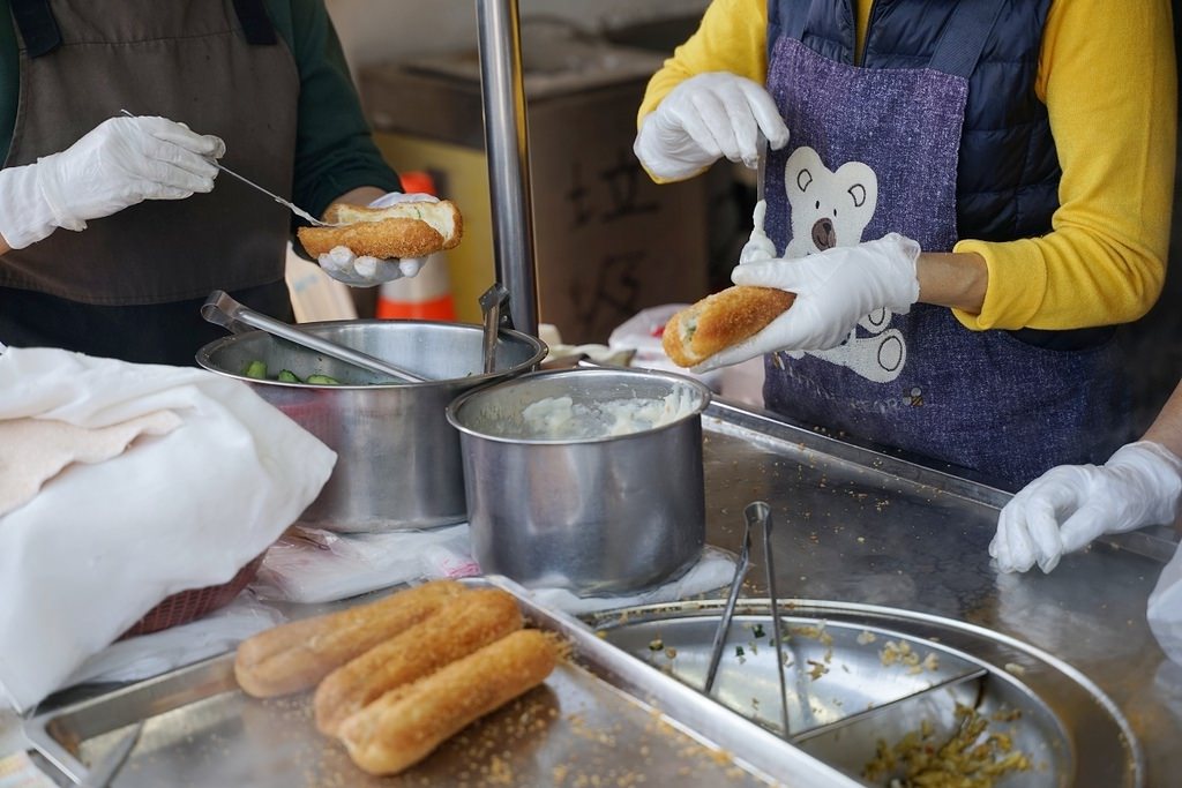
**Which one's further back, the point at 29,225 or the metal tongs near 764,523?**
The point at 29,225, by depth.

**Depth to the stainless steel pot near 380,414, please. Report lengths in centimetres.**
Close to 147.1 cm.

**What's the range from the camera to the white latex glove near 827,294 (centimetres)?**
Somewhere near 148.3 cm.

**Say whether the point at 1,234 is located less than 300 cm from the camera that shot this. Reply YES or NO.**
YES

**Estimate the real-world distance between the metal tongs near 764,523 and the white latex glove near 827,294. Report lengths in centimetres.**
I get 19.6 cm.

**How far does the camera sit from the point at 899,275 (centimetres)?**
About 150.7 cm from the camera.

